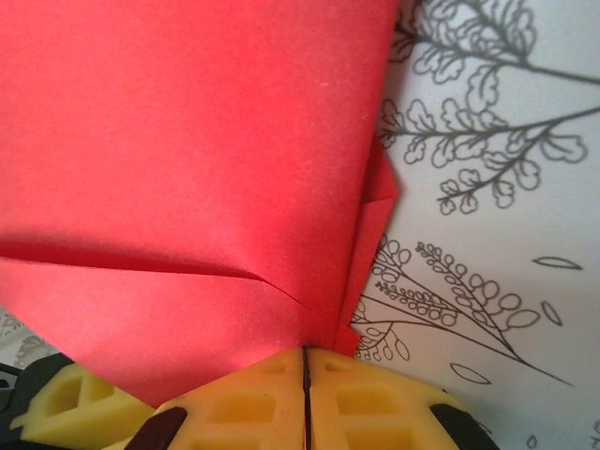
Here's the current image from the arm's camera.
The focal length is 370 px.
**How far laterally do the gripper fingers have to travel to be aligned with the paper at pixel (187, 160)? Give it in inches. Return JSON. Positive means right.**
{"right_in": -1}

